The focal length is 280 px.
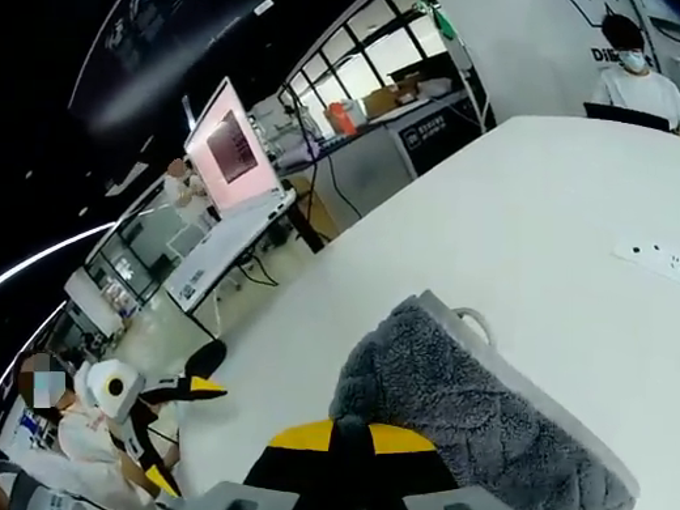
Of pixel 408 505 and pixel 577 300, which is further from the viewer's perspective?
pixel 577 300

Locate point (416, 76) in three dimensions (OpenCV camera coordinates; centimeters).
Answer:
(76.4, -191.4, 238.2)

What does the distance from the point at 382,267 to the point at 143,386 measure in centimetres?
38.1

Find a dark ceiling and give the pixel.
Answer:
[88,46]

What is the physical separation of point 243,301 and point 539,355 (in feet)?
8.77

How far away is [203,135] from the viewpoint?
20.15 inches

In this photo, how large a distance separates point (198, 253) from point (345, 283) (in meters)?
0.37

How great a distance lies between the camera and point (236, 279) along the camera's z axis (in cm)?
318.3

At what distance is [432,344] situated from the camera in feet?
0.35

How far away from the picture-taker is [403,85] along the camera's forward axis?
2.37 meters

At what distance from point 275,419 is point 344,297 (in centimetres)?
19.0

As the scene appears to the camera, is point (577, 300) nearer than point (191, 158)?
Yes

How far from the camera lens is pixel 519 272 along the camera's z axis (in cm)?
25.2

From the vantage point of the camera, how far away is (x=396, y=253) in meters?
0.41

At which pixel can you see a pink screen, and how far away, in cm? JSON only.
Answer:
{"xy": [234, 151], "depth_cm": 46.9}

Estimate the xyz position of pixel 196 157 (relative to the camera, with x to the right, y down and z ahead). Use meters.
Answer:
(-0.356, -0.253, 0.594)

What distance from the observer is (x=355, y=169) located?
6.044 ft

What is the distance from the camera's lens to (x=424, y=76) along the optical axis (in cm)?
238.6
